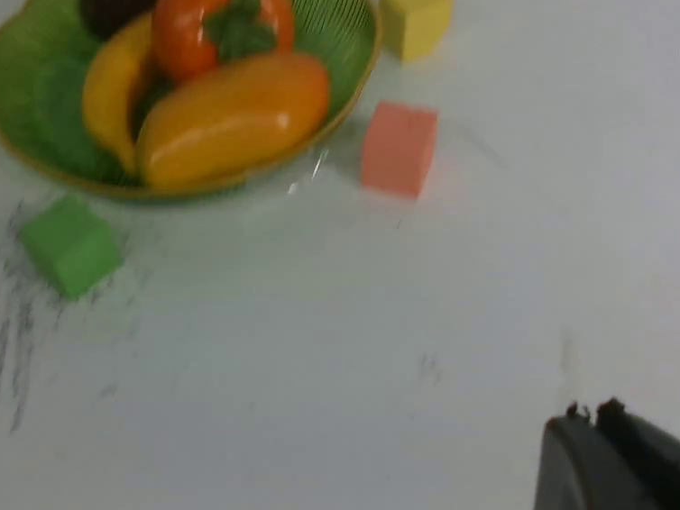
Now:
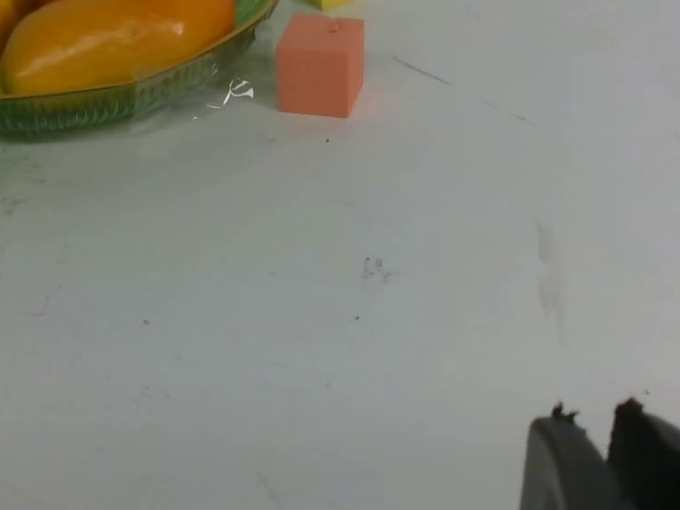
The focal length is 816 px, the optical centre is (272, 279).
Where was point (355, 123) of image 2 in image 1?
[423, 203]
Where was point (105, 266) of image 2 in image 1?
[224, 343]
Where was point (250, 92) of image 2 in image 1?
[335, 160]
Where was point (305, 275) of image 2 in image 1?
[383, 365]
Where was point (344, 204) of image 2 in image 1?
[417, 295]
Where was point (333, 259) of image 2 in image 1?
[406, 351]
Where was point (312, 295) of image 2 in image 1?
[389, 386]
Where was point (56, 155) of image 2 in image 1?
[177, 223]
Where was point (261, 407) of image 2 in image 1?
[348, 487]
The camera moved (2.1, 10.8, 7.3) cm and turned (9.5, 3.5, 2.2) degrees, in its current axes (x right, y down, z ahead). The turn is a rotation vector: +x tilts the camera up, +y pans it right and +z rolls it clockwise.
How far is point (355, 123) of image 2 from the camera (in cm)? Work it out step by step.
Same point in image 1: (423, 203)
Lens distortion: small
Without the rotation = (423, 203) rotated by (-9.5, -3.5, -2.2) degrees = (371, 334)
Disparity in y = 334 - 123 = 211 px
Pixels from centre = 334 - 279 = 55 px
Depth = (focal length * move down - pixels from centre * move ahead) / disparity = (816 * 10.8 - 55 * 7.3) / 211 = (8812.8 - 401.5) / 211 = 8411.3 / 211 = 39.9 cm
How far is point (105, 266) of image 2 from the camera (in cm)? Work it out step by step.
Same point in image 1: (224, 343)
Lens distortion: small
Without the rotation = (224, 343) rotated by (-9.5, -3.5, -2.2) degrees = (177, 486)
Disparity in y = 486 - 266 = 220 px
Pixels from centre = 486 - 279 = 207 px
Depth = (focal length * move down - pixels from centre * move ahead) / disparity = (816 * 10.8 - 207 * 7.3) / 220 = (8812.8 - 1511.1) / 220 = 7301.7 / 220 = 33.2 cm
